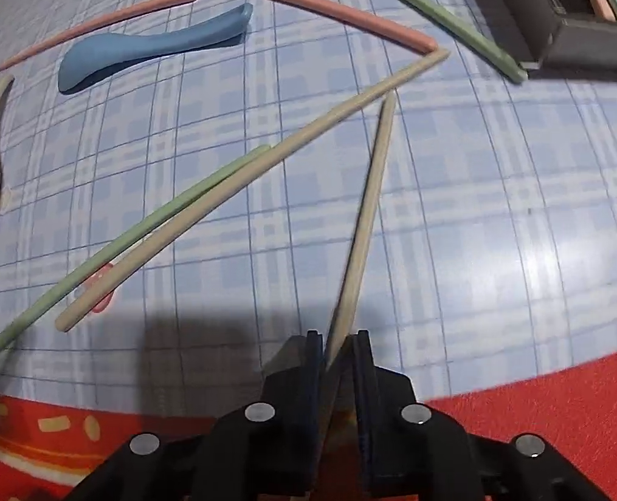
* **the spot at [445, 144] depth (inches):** 5.3
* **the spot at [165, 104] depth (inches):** 6.5
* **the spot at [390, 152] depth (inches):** 5.5
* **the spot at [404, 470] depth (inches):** 2.5
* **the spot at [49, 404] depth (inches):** 5.8
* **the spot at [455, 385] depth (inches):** 4.6
